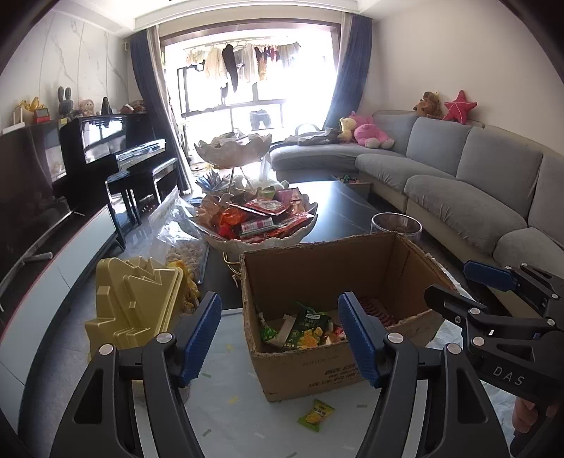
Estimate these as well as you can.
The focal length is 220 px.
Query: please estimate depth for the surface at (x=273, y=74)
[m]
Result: 2.63 metres
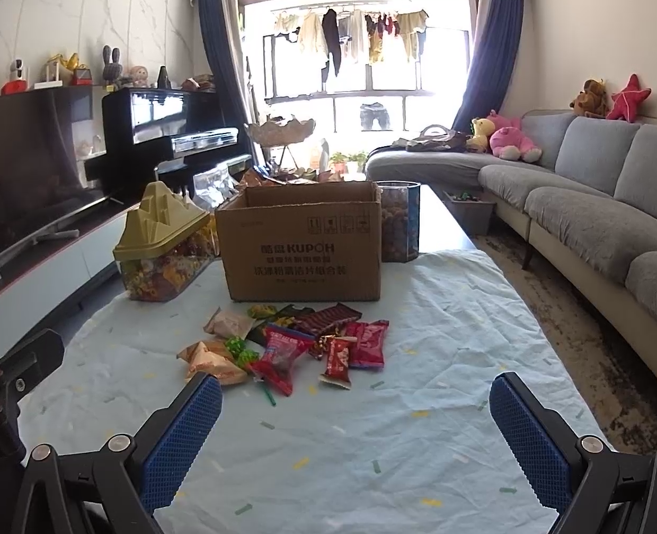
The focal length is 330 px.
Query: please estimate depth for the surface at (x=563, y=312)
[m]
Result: 1.02 metres
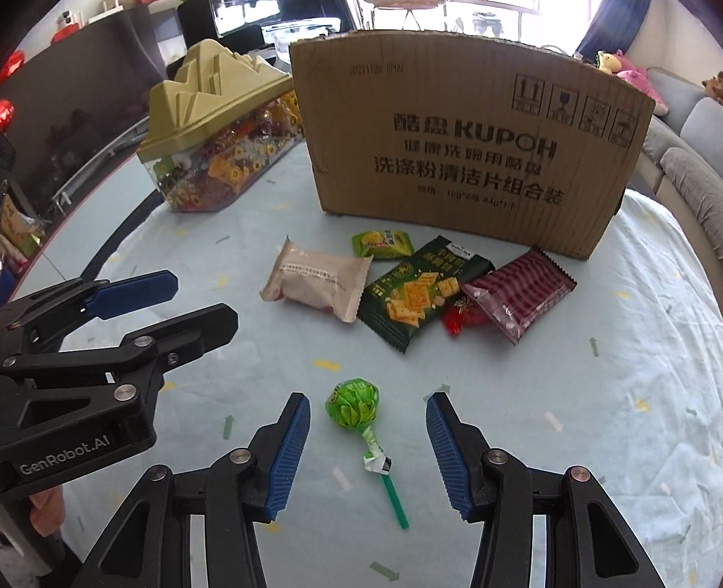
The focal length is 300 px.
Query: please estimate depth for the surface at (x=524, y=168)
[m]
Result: 0.16 metres
